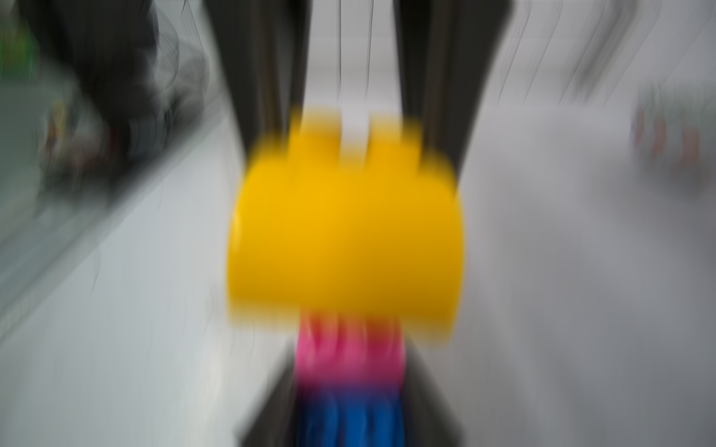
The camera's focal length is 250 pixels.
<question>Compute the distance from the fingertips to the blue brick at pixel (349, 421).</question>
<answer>2.3cm.</answer>
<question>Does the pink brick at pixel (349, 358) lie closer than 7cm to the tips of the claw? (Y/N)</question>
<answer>Y.</answer>
